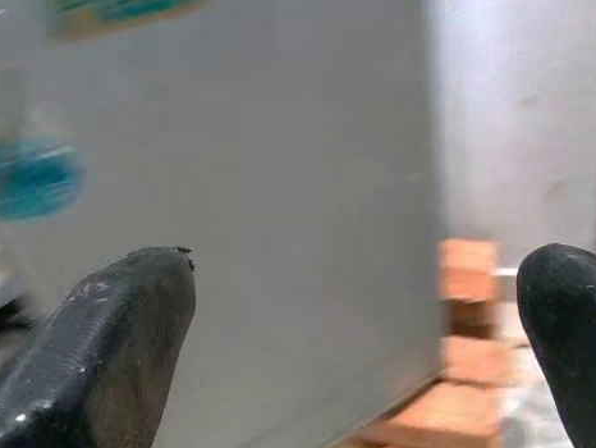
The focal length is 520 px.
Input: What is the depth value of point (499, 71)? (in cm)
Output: About 93.0 cm.
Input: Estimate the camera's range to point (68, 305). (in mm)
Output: About 72 mm.
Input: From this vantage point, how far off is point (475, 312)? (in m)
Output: About 0.948 m.
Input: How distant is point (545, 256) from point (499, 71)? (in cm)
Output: About 93.6 cm.
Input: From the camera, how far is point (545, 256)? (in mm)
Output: About 93 mm.
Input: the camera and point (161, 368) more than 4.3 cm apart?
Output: Yes.
